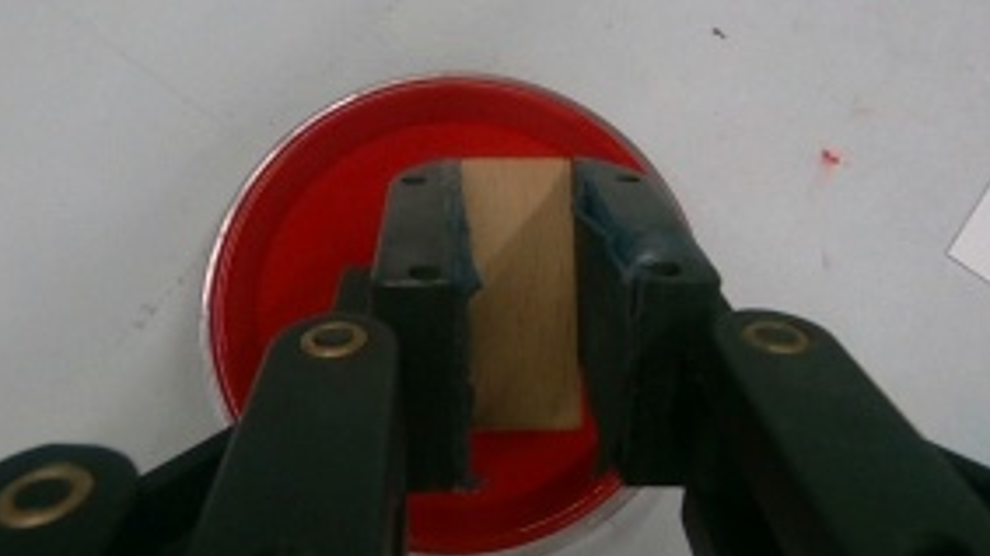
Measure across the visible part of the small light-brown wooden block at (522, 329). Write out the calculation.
Actual size: about 3.6 cm
Endpoints: (516, 163), (527, 429)
Size in pixels = sqrt((527 - 516)^2 + (429 - 163)^2) = 266 px
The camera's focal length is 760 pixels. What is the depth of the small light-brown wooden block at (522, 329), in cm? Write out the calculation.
Distance from the camera = focal length * actual size / size in pixels = 760 * 3.6 / 266 = 10.3 cm
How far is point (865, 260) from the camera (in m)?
0.14
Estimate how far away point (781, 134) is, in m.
0.14
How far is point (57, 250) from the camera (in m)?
0.14
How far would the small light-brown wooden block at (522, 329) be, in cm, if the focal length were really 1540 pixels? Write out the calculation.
Distance from the camera = focal length * actual size / size in pixels = 1540 * 3.6 / 266 = 20.8 cm
